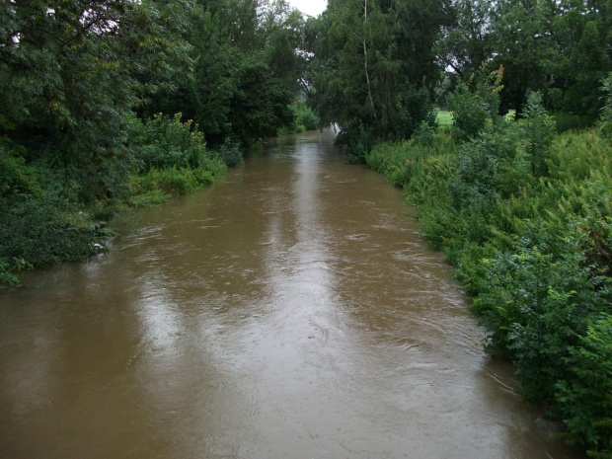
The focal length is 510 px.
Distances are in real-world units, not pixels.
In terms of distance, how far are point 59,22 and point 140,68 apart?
59.1 inches

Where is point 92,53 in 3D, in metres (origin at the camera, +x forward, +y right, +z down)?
(8.21, -3.45, -2.84)

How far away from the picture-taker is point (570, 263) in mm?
5012

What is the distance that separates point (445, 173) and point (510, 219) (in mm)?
5817

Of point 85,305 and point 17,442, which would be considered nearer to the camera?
point 17,442

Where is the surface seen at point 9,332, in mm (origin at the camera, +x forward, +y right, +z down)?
(6867, -4003, 1386)

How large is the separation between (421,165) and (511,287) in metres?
12.0

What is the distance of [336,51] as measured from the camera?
27781mm

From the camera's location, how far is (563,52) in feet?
65.1

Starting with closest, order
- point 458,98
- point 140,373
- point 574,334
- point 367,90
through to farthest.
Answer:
1. point 574,334
2. point 140,373
3. point 458,98
4. point 367,90

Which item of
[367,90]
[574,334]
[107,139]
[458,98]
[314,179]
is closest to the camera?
[574,334]

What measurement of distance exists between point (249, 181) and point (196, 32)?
339 inches

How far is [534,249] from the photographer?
5590mm

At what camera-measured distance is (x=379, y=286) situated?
8.45 m

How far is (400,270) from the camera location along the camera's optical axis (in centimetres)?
922

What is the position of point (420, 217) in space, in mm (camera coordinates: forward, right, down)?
(12734, 2878, -296)

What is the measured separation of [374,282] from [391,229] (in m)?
3.83

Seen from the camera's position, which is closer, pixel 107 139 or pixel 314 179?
pixel 107 139

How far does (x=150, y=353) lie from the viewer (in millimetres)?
6262

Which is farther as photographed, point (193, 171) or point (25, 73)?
point (193, 171)

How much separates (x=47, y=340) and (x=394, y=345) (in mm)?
4492

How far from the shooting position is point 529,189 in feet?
31.9

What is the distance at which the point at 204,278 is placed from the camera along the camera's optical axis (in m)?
8.98
